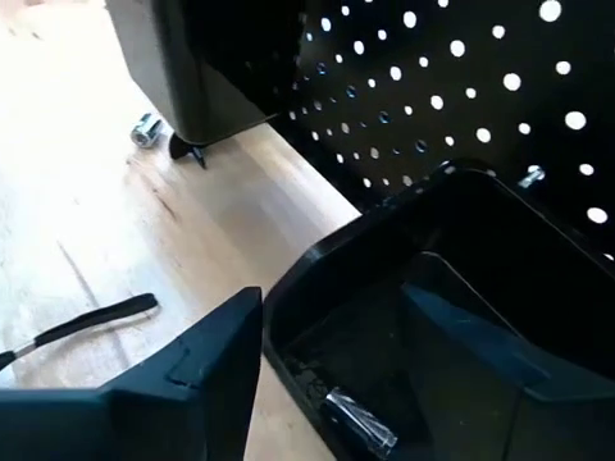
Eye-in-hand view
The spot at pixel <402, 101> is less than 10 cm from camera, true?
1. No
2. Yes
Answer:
1
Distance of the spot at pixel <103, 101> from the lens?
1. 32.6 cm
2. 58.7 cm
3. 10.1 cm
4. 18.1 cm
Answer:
1
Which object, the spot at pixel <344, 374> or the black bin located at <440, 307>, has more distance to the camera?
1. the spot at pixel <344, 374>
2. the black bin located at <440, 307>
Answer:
1
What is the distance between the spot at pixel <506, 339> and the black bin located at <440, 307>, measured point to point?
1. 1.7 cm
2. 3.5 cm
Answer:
1
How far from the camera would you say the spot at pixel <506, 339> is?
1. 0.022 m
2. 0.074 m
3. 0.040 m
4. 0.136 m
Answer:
2
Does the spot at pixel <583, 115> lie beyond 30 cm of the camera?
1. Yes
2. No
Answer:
2
